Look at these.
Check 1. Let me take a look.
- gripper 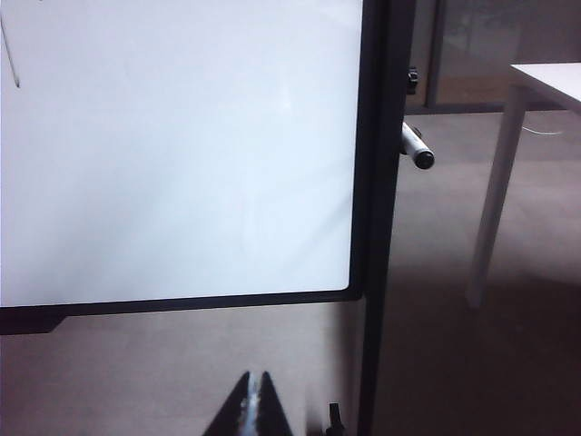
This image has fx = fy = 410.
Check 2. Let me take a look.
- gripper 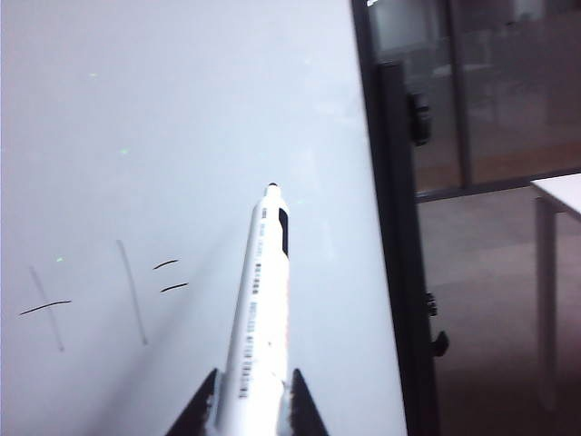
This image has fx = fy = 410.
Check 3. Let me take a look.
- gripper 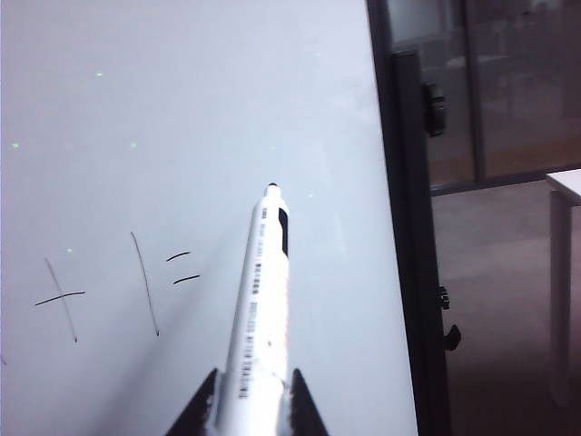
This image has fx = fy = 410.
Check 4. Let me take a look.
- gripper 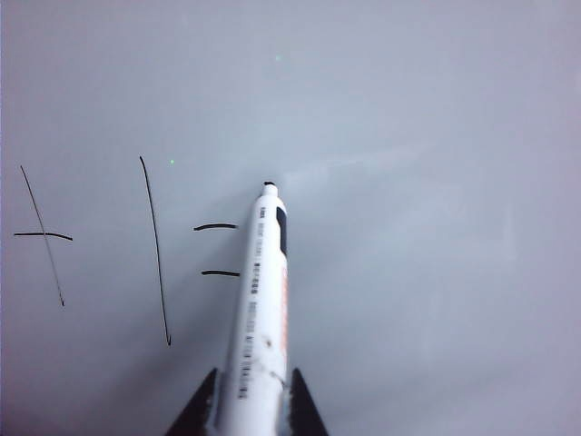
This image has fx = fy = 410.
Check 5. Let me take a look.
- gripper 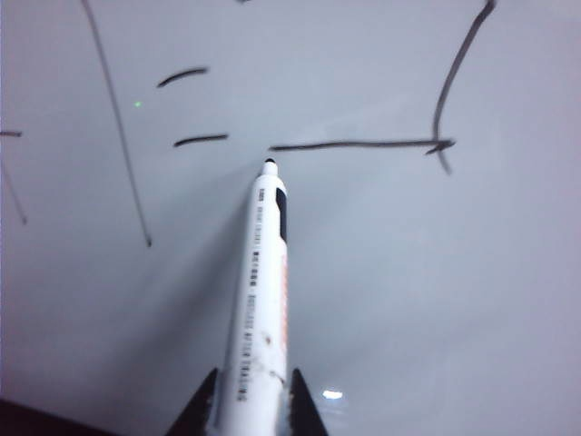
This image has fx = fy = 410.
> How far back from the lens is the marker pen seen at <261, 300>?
Roughly 10.7 centimeters.
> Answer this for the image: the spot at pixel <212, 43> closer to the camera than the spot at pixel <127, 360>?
Yes.
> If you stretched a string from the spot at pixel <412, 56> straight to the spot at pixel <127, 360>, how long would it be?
Roughly 28.3 centimeters.
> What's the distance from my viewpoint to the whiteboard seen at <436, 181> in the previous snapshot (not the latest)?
Roughly 15.9 centimeters.
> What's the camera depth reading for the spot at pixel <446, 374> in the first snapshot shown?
Roughly 114.7 centimeters.
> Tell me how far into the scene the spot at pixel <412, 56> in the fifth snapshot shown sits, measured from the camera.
Roughly 14.6 centimeters.
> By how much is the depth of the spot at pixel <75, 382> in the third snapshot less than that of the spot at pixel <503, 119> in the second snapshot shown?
243.5 centimeters.
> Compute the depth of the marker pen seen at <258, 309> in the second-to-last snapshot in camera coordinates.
Roughly 11.1 centimeters.
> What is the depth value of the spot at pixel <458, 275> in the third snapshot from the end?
Roughly 208.2 centimeters.
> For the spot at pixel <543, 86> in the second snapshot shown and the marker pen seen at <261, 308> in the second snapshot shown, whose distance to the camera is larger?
The spot at pixel <543, 86> in the second snapshot shown.
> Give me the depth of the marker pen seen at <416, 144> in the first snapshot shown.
Roughly 36.0 centimeters.
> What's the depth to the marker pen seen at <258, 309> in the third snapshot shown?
Roughly 11.3 centimeters.
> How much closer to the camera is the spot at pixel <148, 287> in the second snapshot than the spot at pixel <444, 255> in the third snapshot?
185.6 centimeters.
